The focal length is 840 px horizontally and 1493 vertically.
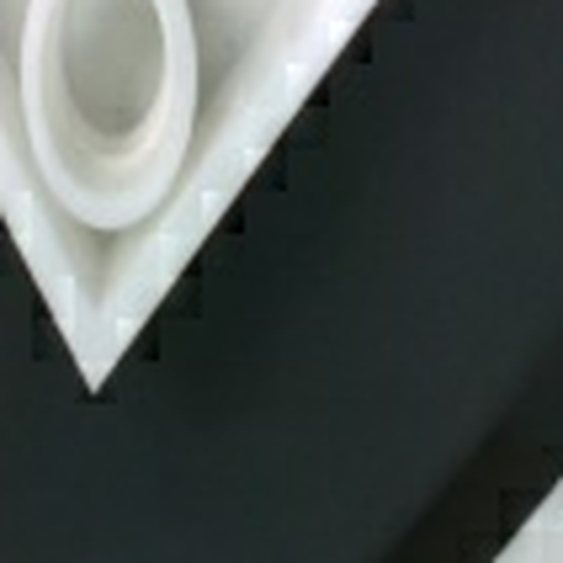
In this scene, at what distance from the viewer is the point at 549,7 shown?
0.200 metres

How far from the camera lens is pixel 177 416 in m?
0.201

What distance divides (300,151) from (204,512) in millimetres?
55

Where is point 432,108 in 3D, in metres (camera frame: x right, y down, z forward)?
(0.034, -0.022, 0.200)

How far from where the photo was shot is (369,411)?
20.9 centimetres

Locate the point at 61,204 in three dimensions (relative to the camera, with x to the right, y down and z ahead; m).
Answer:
(-0.046, -0.009, 0.173)

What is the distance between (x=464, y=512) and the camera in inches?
8.57

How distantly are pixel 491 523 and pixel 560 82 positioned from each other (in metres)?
0.063

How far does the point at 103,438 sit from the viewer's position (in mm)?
199

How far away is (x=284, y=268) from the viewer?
0.199 meters

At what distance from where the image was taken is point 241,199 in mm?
195

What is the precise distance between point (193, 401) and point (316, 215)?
0.126ft

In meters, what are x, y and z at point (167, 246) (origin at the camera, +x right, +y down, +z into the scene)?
(-0.023, -0.004, 0.169)

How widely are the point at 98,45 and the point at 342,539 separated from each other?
91 millimetres

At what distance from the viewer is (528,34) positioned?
200mm

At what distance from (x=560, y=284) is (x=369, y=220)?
0.048 metres

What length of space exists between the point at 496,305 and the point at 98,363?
9.8 cm

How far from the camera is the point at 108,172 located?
176 mm
